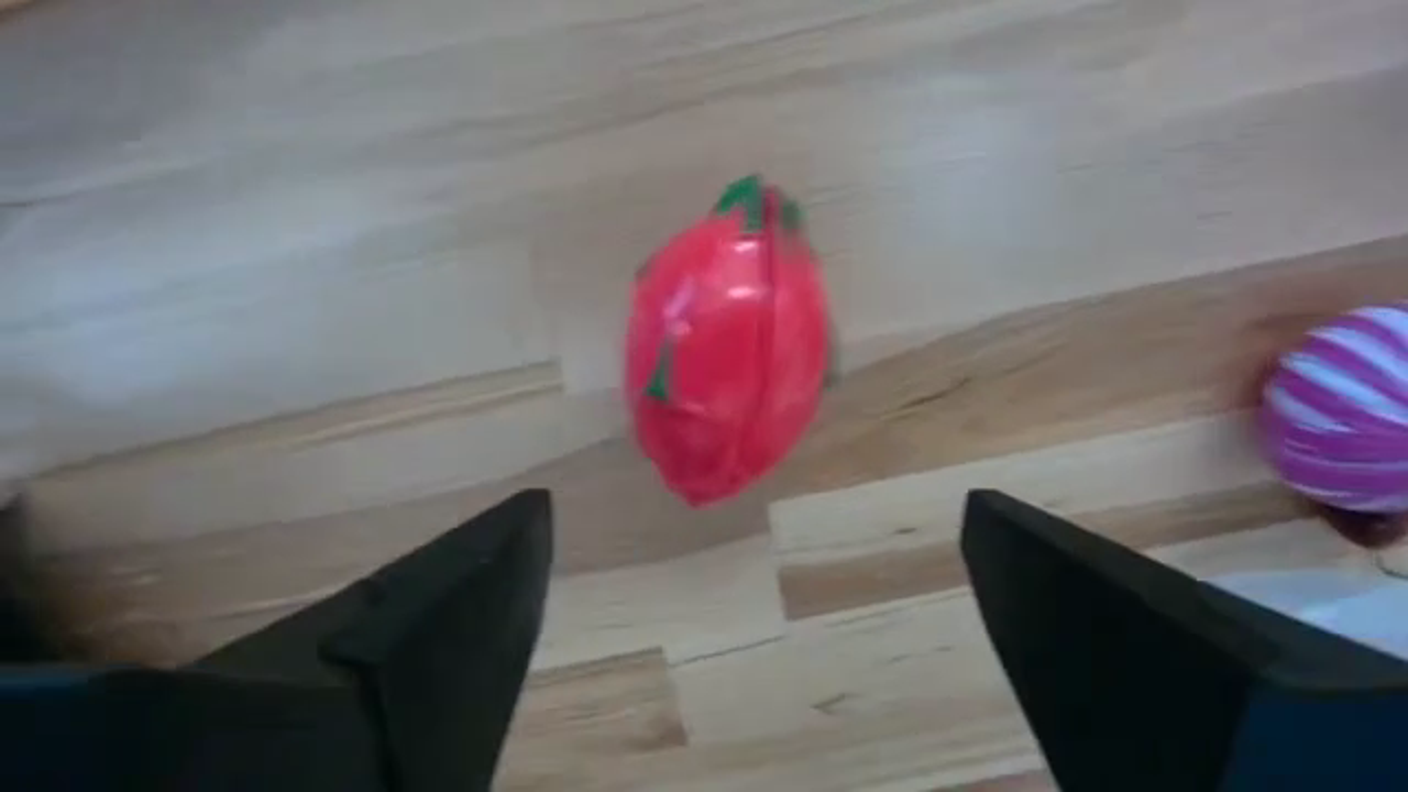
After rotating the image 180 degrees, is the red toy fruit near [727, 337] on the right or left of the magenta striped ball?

right

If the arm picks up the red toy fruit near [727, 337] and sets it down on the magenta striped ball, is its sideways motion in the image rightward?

yes

